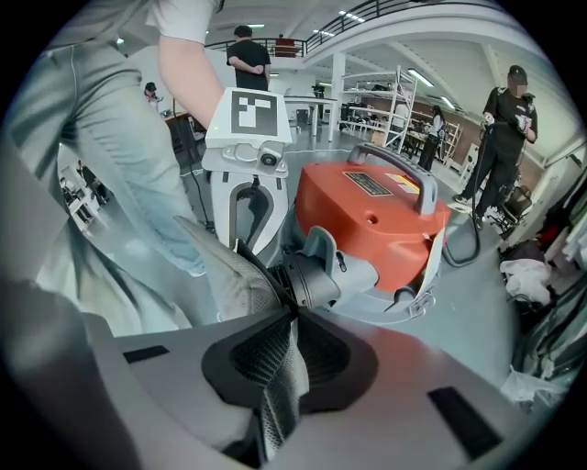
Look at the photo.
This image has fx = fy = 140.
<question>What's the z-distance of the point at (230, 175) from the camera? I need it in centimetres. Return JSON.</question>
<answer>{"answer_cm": 14.6}</answer>
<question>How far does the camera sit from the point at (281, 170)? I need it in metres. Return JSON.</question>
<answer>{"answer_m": 0.165}</answer>
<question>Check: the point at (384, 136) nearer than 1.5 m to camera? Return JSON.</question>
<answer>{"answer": false}</answer>
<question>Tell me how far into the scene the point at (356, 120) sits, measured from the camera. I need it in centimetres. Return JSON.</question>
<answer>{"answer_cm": 254.0}</answer>
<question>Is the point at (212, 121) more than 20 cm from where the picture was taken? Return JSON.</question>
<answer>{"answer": false}</answer>
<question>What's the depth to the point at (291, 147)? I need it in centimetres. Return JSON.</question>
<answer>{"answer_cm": 175.6}</answer>
